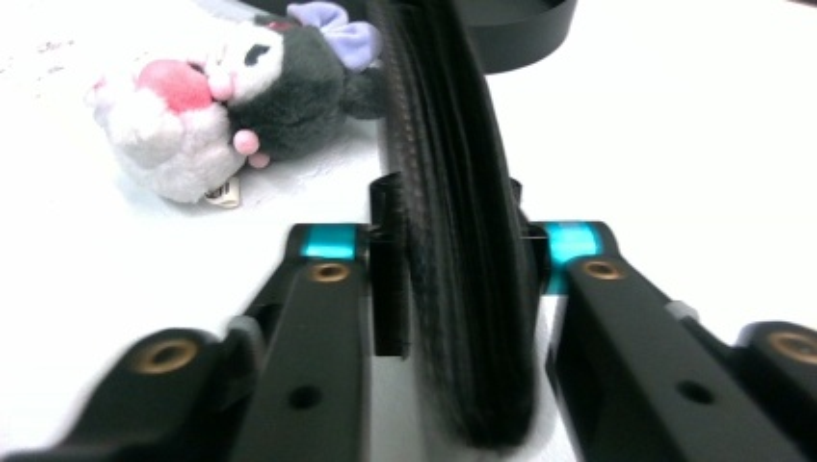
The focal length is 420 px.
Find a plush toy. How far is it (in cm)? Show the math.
Pixel: (253, 104)
Opposite edges: (223, 44), (270, 158)
Span in the image = √((270 − 223)² + (158 − 44)²) = 123 px
Real span ≈ 4.9 cm
Depth = focal length × real span ÷ span in the image = 420 × 4.9 ÷ 123 = 16.7 cm
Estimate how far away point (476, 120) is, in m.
0.079
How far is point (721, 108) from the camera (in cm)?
22.3
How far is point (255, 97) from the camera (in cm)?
16.3
